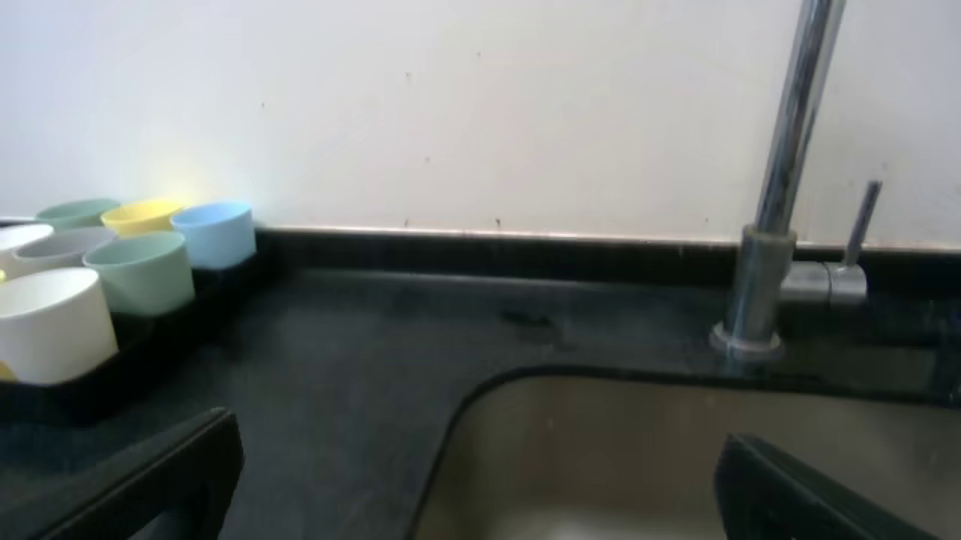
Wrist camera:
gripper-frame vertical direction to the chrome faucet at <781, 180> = down
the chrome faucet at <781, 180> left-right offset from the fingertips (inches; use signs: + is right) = 8.4
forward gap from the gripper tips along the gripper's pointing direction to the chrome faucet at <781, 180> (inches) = 10.9
